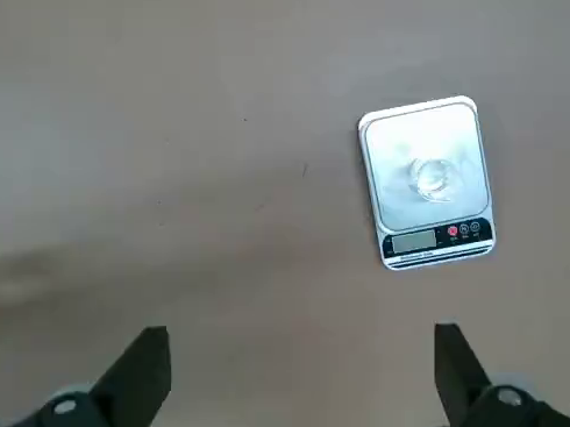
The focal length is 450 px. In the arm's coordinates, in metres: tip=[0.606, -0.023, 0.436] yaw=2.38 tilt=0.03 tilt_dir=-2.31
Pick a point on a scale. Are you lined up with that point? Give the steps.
Scale: at (424, 155)
Where the gripper would land: (325, 182)
Offset right in the picture: about 0.120 m
Offset up in the picture: about 0.035 m
Picture right, in the arm's axes = (cos(yaw), sin(yaw)) = (cos(2.38), sin(2.38)) = (-0.724, 0.690)
Picture up, in the arm's axes = (-sin(yaw), cos(yaw)) = (-0.690, -0.724)
Move = offset right * picture right + offset up * picture up = 0.120 * (-0.724, 0.690) + 0.035 * (-0.690, -0.724) = (-0.111, 0.057) m
New position = tip + move = (0.606, -0.023) + (-0.111, 0.057) = (0.495, 0.034) m
Distance to move = sqrt((-0.111)^2 + 0.057^2) = 0.125 m
Lined up (within 0.02 m)? 0.125 >= 0.02, so no
